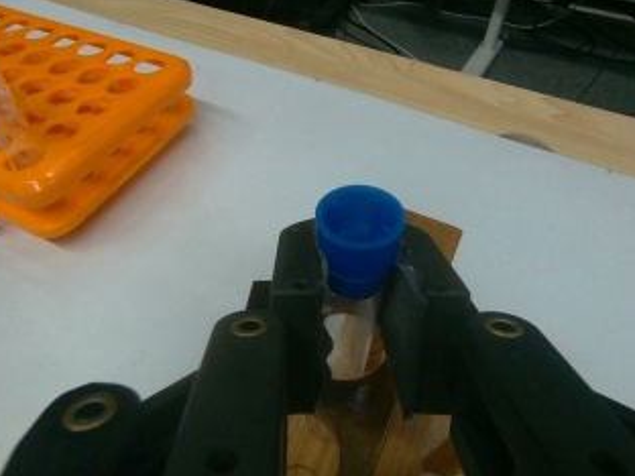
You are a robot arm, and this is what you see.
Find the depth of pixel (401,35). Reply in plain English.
1634 millimetres from the camera.

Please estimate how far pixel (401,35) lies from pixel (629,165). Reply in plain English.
About 1510 millimetres.

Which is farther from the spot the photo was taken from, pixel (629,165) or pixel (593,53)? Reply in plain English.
The farther one is pixel (593,53).

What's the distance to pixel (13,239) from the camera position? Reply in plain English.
Pixel (13,239) sits about 231 millimetres away.

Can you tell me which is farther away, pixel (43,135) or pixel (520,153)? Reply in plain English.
The farther one is pixel (520,153).

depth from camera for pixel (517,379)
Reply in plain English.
About 58 millimetres from the camera.

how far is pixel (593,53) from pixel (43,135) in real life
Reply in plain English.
1834 millimetres

